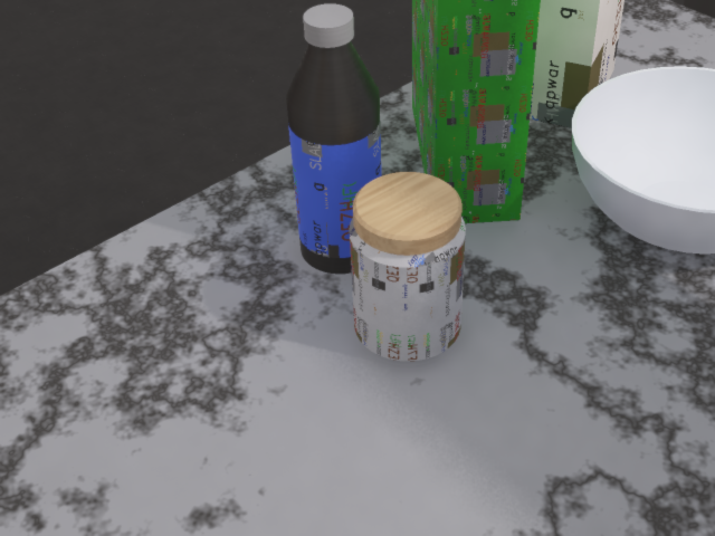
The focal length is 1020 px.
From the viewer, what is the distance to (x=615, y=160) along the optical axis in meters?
0.768

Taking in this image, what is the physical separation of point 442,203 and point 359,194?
0.164 ft

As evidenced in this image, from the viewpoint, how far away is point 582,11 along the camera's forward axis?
0.763m

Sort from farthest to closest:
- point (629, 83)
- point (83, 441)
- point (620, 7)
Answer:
1. point (620, 7)
2. point (629, 83)
3. point (83, 441)

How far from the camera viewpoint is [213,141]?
1930 mm

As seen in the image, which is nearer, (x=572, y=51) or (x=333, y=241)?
(x=333, y=241)

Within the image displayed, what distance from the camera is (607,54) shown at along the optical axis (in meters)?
0.841

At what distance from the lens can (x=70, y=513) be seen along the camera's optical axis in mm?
571

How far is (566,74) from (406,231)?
0.959ft

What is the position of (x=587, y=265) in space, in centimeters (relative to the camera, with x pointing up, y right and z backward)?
(0.2, 15.9, -70.9)

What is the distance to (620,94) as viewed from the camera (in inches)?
30.04

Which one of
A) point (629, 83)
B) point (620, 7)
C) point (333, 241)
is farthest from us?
point (620, 7)

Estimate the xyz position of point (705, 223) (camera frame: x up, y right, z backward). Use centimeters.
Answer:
(2.8, 21.9, -64.3)

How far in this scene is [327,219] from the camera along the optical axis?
2.228 ft

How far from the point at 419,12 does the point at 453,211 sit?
0.716 feet

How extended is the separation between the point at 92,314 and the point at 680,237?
0.392 m

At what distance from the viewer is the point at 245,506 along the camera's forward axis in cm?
57.1

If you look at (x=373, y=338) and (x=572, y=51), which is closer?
(x=373, y=338)

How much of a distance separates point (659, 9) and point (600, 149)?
0.286 metres

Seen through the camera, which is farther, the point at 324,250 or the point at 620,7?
the point at 620,7

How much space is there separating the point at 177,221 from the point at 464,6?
0.271 meters

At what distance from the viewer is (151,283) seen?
71.1 cm

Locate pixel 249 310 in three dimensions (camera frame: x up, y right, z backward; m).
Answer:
(-0.029, -0.072, -0.687)
